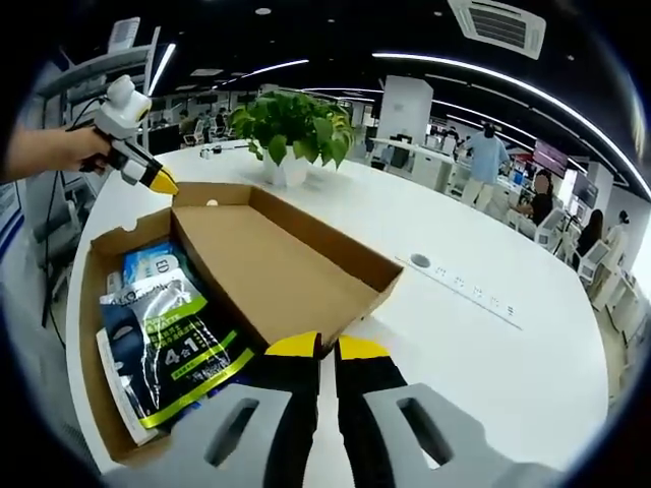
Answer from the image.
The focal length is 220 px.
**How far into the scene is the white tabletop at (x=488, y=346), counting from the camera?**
213 millimeters

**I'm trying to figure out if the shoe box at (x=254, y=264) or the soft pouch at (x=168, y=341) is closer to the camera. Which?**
the soft pouch

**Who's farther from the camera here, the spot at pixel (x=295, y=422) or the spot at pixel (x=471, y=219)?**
the spot at pixel (x=471, y=219)

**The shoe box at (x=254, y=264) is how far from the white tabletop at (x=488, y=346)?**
332 millimeters

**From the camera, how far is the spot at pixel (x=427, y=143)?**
4588 millimeters

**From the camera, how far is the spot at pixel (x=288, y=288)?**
197 millimeters

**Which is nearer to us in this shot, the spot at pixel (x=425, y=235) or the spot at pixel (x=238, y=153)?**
the spot at pixel (x=425, y=235)

